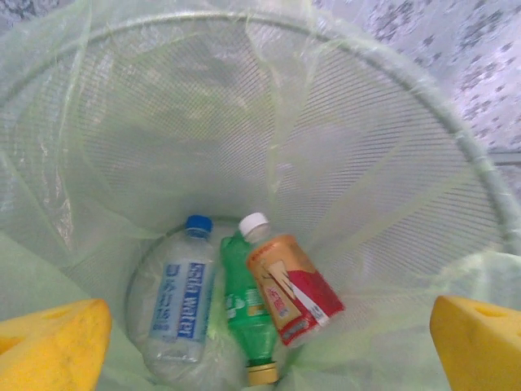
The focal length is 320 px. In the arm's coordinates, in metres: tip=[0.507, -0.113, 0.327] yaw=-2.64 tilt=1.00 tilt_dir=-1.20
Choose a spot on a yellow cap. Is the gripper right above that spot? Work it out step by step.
Yellow cap: pixel (262, 375)
Going straight down, the gripper lands at: (216, 367)
Error right in the picture ~ 0.040 m
Error up in the picture ~ -0.008 m
Picture right, in the arm's axes = (cos(yaw), sin(yaw)) = (cos(-2.64), sin(-2.64)) = (-0.877, -0.481)
Picture up, in the arm's axes = (-sin(yaw), cos(yaw)) = (0.481, -0.877)
Move = error right * picture right + error up * picture up = 0.040 * (-0.877, -0.481) + (-0.008) * (0.481, -0.877) = (-0.039, -0.012) m
New position = tip + move = (0.507, -0.113) + (-0.039, -0.012) = (0.468, -0.125) m
Distance to move = sqrt((-0.039)**2 + (-0.012)**2) = 0.041 m
Lined up (within 0.02 m)? 0.041 >= 0.02, so no
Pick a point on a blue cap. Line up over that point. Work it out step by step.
Blue cap: pixel (199, 222)
Going straight down, the gripper lands at: (216, 367)
Error right in the picture ~ -0.034 m
Error up in the picture ~ 0.154 m
Picture right, in the arm's axes = (cos(yaw), sin(yaw)) = (cos(-2.64), sin(-2.64)) = (-0.877, -0.481)
Picture up, in the arm's axes = (-sin(yaw), cos(yaw)) = (0.481, -0.877)
Move = error right * picture right + error up * picture up = -0.034 * (-0.877, -0.481) + 0.154 * (0.481, -0.877) = (0.104, -0.119) m
New position = tip + move = (0.507, -0.113) + (0.104, -0.119) = (0.611, -0.232) m
Distance to move = sqrt(0.104**2 + (-0.119)**2) = 0.158 m
Lined up before the move (within 0.02 m)? 0.158 >= 0.02, so no
